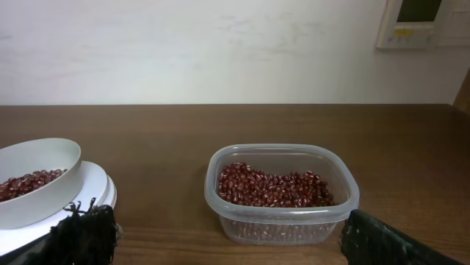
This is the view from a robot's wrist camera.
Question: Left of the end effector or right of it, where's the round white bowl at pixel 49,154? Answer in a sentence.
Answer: To center on the round white bowl at pixel 49,154, the arm must translate left.

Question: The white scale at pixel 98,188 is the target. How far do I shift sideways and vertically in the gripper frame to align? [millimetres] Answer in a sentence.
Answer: The sideways and vertical offset from the gripper's axis to the white scale at pixel 98,188 is 172 millimetres left and 119 millimetres down.

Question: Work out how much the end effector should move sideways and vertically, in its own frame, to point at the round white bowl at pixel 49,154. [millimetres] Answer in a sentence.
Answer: In the tool frame, pointing the fingers straight at the round white bowl at pixel 49,154 calls for a shift of 246 millimetres left and 86 millimetres down.

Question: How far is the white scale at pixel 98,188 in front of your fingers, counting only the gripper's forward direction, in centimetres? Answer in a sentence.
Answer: The white scale at pixel 98,188 lies ahead of the gripper tips, along the gripper axis, by 17.2 centimetres.

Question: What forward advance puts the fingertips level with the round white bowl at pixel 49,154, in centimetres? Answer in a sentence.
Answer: The gripper's remaining advance to be level with the round white bowl at pixel 49,154 is 20.1 centimetres.

